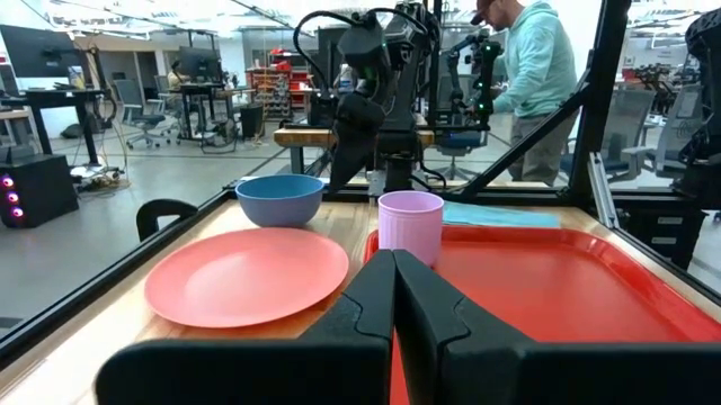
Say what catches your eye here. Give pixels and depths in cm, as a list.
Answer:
- tray [563,286]: 46.3 cm

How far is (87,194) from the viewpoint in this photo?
3341 millimetres

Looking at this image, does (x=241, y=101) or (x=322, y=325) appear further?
(x=241, y=101)

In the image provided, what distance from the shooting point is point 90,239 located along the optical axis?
247.8cm

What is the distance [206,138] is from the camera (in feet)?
16.937

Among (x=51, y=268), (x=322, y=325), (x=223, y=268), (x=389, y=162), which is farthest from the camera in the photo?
(x=51, y=268)

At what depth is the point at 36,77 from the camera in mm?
2984

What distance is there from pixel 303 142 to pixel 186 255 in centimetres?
131.5

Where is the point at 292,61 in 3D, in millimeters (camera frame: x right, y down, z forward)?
(-972, -1987, 5011)

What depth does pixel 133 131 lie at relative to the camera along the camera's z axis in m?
5.028

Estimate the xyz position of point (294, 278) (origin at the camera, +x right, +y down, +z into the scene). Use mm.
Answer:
(-92, 98, 491)

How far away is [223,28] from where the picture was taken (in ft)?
16.122

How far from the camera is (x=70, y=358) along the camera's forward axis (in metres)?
0.348

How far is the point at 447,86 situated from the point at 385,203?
2366 mm

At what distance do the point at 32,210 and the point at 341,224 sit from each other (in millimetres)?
3040

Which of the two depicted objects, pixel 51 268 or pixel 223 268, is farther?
pixel 51 268

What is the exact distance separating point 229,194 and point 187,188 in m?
3.027

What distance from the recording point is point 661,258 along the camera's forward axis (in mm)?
521
